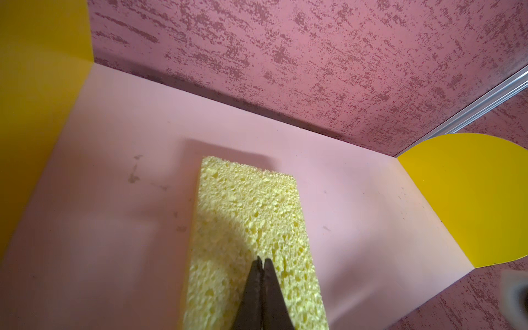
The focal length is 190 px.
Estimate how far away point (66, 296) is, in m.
0.074
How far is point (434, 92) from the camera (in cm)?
45.8
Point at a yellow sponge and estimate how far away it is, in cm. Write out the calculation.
Location: (248, 220)
Edge pixels: (190, 243), (308, 243)
Size in pixels = 308 - 190 = 118 px
Actual size ~ 6.5 cm
Depth = focal length * actual size / size in pixels = 190 * 6.5 / 118 = 10.5 cm
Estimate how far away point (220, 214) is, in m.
0.100
